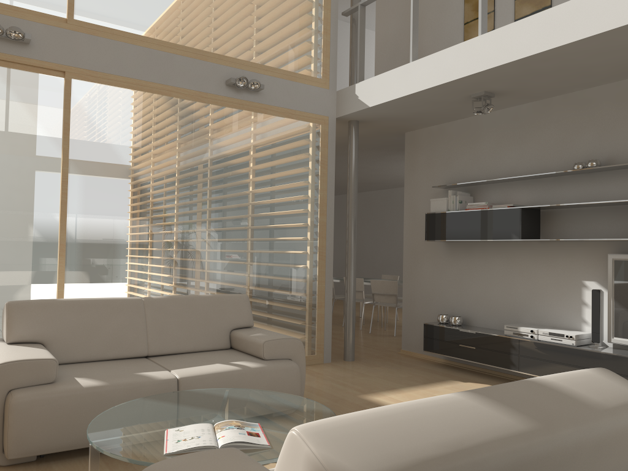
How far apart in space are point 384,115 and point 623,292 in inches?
114

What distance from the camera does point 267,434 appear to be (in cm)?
248

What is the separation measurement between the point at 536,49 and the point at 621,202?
1.38 m

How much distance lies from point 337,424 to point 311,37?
5.36m

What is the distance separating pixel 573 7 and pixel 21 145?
4246 mm

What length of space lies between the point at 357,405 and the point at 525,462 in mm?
3175

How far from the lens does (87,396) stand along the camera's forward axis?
10.1 feet

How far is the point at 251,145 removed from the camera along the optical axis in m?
5.45

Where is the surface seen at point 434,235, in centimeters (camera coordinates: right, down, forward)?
(129, 0, 584)

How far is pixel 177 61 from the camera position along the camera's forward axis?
5019mm

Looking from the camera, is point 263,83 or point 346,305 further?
point 346,305

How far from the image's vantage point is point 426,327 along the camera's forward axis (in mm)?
5896

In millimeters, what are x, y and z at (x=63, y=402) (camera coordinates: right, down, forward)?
(-1381, 922, 2999)

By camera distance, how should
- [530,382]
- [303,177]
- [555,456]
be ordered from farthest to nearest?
[303,177], [530,382], [555,456]

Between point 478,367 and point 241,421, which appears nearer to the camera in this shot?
point 241,421

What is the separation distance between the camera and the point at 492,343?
5187 millimetres

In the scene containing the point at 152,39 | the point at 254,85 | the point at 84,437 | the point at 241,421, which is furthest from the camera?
the point at 254,85

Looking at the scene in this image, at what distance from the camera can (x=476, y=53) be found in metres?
4.47

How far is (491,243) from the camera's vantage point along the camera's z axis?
559 cm

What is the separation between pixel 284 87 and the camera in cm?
567

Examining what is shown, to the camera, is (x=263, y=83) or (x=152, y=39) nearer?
(x=152, y=39)

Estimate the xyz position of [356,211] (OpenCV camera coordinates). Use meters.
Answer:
(0.48, -0.27, 6.12)

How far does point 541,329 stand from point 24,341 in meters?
4.12
